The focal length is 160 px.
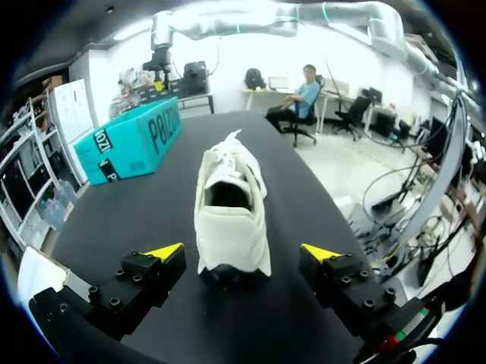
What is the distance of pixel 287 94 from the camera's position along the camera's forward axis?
226.2cm

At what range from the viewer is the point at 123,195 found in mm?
317

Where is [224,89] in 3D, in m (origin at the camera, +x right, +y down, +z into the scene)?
(-0.360, -1.851, 2.643)

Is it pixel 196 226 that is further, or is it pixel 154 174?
pixel 154 174

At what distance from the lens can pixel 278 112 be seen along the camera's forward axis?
2123mm

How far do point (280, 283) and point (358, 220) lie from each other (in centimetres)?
89.9

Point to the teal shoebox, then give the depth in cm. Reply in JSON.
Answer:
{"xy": [137, 140], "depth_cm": 31.7}

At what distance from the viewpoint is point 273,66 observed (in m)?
2.421

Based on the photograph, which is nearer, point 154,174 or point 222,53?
point 154,174

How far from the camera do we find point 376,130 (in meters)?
2.909

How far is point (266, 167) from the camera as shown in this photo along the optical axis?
1.231ft

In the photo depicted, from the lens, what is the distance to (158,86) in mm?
450

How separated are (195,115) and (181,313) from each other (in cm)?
330.6

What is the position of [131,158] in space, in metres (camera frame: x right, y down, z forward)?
(-0.291, -0.073, 0.341)

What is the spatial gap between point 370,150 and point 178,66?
12.666 ft

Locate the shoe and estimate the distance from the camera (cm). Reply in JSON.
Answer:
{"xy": [228, 212], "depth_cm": 11.0}

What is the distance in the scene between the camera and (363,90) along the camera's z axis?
180.5cm

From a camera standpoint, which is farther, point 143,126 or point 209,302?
point 143,126
